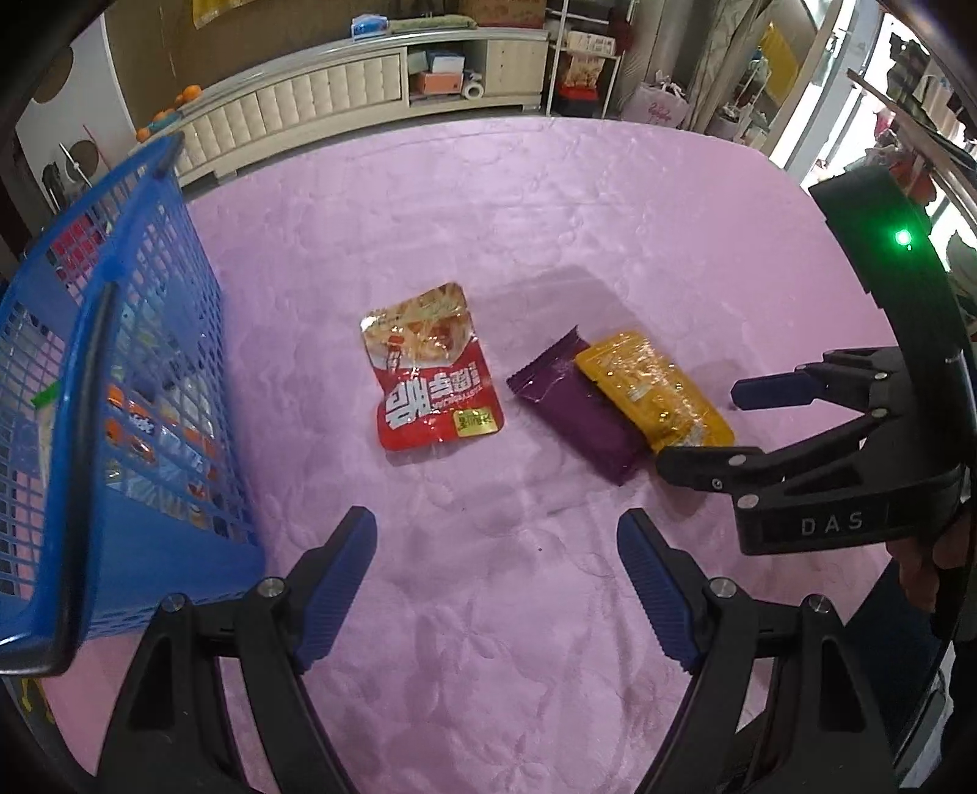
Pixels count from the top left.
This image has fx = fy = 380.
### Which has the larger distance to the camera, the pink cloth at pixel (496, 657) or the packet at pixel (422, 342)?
Of the pink cloth at pixel (496, 657) and the packet at pixel (422, 342), the more remote from the camera is the packet.

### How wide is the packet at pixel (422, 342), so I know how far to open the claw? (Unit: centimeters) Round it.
The width of the packet at pixel (422, 342) is 5 centimeters.

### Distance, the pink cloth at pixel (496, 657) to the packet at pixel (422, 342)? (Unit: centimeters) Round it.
A string stretched from the pink cloth at pixel (496, 657) to the packet at pixel (422, 342) would measure 15 centimeters.

